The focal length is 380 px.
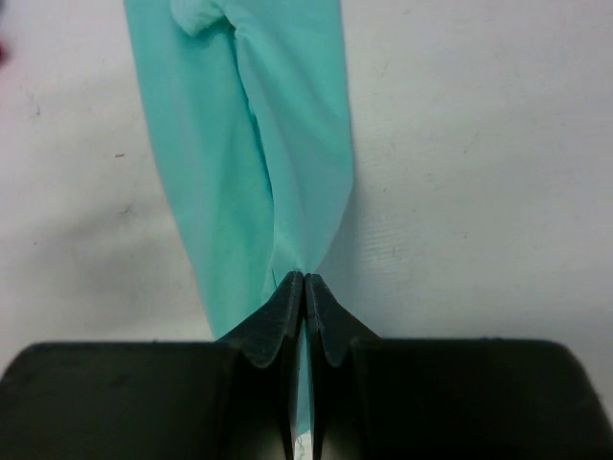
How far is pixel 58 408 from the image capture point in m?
0.030

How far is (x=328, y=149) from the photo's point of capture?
1.048 feet

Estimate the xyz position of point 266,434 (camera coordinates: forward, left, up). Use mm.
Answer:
(64, 6, -35)

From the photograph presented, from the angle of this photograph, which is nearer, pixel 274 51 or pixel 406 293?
pixel 406 293

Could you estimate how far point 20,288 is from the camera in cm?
37.1

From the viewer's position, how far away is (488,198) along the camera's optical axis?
0.288 metres

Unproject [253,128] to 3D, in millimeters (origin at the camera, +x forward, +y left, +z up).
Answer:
(336, 46, 89)

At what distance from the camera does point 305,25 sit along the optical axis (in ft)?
1.131

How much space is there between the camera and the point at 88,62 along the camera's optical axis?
40.4 centimetres

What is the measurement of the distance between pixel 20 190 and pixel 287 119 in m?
0.298

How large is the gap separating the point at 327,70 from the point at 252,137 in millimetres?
89

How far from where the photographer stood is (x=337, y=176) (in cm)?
31.5

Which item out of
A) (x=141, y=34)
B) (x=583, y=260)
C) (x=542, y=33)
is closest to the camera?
(x=583, y=260)

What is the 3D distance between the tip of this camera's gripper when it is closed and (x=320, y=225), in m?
0.161

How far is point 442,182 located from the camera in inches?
11.75

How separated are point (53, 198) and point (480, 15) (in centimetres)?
43.8

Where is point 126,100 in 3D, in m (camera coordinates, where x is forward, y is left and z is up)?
(0.383, 0.182, 0.132)

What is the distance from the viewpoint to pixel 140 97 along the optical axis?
1.248 feet

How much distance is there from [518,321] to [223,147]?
0.270 metres

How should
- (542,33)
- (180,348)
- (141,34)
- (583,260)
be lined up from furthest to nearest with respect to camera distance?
(141,34), (542,33), (583,260), (180,348)

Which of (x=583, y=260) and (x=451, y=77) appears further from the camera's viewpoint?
(x=451, y=77)

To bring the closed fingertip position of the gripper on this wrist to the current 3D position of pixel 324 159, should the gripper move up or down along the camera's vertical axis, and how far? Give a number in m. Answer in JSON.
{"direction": "up", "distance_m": 0.077}

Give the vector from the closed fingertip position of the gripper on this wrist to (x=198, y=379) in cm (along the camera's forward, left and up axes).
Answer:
(-11.5, 0.7, 0.5)

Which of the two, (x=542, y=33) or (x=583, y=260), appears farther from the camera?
(x=542, y=33)

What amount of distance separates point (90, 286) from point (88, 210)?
0.246 ft

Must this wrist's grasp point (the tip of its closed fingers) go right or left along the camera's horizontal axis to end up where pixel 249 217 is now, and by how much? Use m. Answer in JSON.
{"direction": "left", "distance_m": 0.044}

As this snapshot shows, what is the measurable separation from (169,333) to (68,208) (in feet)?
0.560
